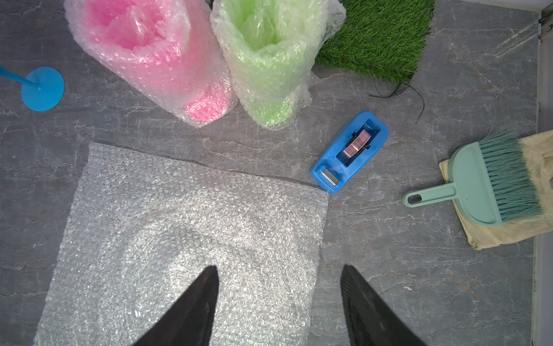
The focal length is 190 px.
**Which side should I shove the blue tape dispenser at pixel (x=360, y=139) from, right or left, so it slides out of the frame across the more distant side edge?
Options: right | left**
right

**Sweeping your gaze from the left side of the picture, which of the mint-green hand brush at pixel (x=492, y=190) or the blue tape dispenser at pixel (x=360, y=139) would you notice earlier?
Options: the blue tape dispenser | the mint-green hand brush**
the blue tape dispenser

